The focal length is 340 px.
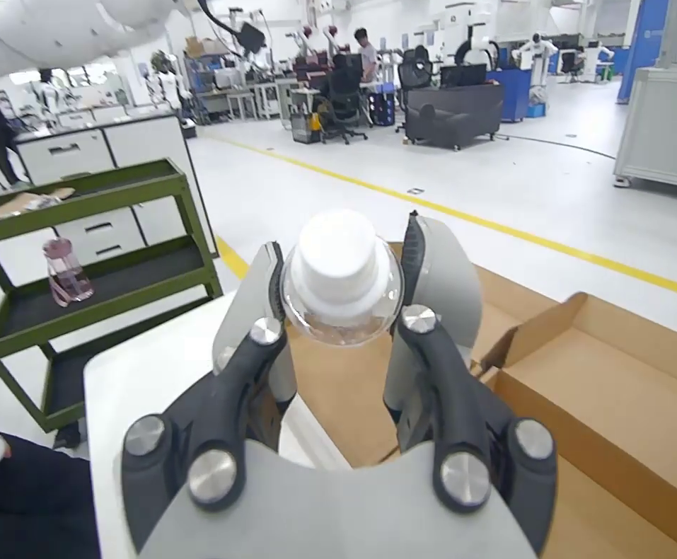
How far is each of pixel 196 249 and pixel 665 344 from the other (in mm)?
1365

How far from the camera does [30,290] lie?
1.174 metres

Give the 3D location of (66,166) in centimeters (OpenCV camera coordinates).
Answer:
(-127.3, -52.1, 152.8)

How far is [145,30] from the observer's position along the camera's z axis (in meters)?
0.472

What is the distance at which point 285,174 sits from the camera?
3403 mm

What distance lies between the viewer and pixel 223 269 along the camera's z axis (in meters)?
2.030

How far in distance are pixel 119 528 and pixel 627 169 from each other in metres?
2.992

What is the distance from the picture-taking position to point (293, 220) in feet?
8.084

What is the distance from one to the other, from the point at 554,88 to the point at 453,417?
721.1 cm

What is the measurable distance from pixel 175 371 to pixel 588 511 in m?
0.596

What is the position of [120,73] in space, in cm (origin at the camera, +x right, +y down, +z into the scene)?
(-349.4, -324.0, 503.3)

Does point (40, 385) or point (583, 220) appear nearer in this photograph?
point (40, 385)

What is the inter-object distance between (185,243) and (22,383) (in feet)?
2.966

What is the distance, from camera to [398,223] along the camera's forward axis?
7.285ft

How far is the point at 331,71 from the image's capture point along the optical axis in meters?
4.117

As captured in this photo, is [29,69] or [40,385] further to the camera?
[40,385]

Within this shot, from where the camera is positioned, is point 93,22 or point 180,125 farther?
point 180,125

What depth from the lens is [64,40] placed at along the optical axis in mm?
419

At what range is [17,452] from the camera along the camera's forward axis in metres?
0.638

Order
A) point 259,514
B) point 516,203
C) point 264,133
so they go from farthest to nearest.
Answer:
point 264,133, point 516,203, point 259,514

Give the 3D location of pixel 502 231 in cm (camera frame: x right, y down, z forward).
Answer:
(97.4, -28.4, 196.4)

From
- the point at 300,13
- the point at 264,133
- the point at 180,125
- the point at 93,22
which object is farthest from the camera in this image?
the point at 300,13

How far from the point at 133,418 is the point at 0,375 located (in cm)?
77.3
